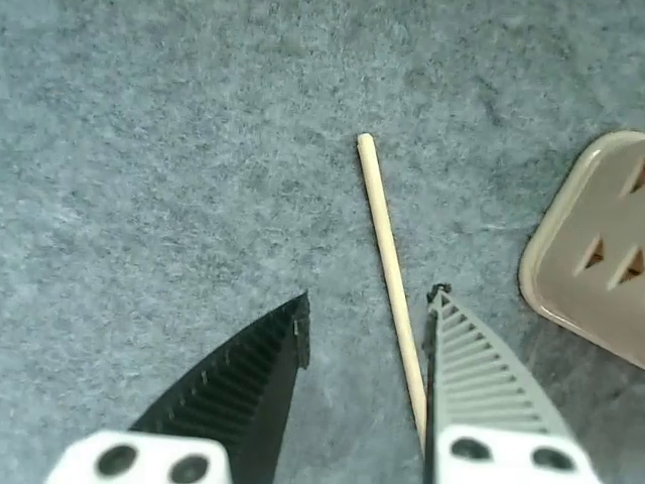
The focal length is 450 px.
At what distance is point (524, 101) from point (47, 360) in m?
0.192

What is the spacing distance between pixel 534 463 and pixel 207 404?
59mm

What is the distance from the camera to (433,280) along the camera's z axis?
0.550ft

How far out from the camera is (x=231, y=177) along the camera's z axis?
0.158 m

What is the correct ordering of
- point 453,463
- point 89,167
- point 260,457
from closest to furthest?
point 453,463, point 260,457, point 89,167

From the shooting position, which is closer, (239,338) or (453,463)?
(453,463)

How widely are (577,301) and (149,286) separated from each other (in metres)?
0.141

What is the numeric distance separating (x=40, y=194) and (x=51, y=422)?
0.082 m

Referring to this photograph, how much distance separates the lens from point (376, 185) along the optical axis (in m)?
0.157

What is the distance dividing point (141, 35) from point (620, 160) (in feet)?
0.531

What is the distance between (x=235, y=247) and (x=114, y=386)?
0.219ft

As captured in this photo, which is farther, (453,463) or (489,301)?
(489,301)

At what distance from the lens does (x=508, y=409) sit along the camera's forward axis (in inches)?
3.21

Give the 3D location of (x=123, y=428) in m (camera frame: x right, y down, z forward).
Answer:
(-0.073, 0.068, 0.167)

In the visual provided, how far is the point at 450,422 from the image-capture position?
0.263ft

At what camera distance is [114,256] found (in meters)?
0.159

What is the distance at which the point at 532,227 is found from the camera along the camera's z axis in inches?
6.60

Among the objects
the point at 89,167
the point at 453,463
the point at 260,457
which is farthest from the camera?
the point at 89,167

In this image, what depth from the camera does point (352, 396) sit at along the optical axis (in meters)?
0.171

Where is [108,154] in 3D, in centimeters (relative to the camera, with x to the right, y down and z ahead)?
(-7.3, -2.9, 15.5)

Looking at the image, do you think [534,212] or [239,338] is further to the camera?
[534,212]

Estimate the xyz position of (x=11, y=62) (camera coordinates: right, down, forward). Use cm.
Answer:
(-10.3, -5.9, 14.9)

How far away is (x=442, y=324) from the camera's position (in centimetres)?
10.9
